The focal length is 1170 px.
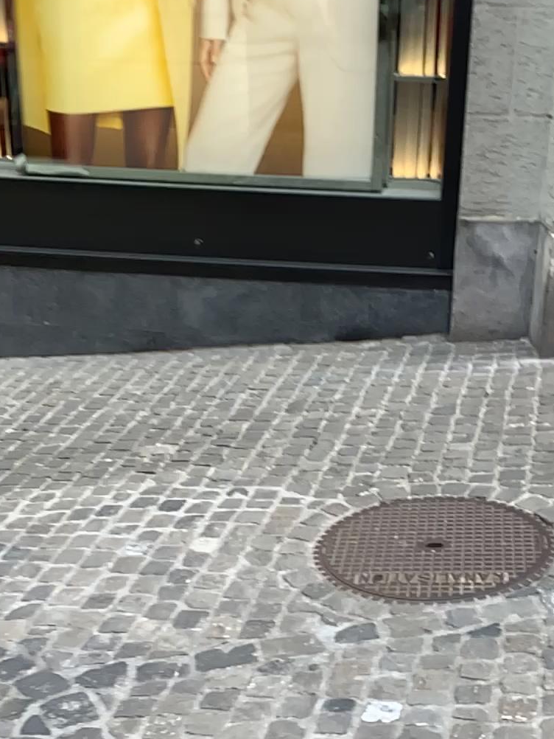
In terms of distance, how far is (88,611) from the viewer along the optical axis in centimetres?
327

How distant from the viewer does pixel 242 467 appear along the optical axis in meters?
4.20

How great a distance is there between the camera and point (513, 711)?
257 cm

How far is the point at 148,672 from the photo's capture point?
9.57 ft

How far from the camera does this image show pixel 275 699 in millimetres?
2727

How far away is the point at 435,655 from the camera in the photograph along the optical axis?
2.86m

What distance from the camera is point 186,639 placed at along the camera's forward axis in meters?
3.06

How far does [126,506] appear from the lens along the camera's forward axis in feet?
13.0

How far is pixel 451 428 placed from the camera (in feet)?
14.3
